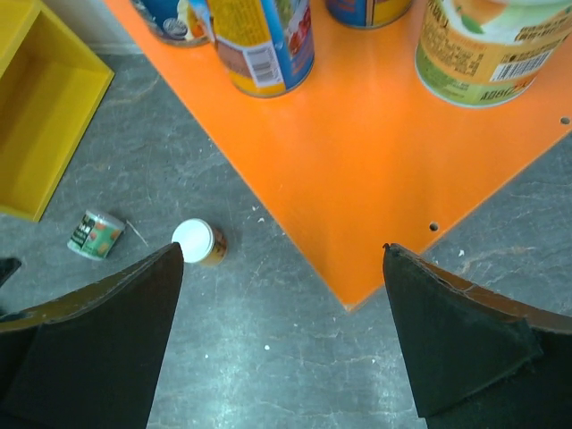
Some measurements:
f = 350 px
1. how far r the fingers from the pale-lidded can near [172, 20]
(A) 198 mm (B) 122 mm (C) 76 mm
(A) 198 mm
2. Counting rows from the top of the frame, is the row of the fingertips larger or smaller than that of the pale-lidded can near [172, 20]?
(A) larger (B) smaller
(A) larger
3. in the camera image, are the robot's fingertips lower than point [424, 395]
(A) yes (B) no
(B) no
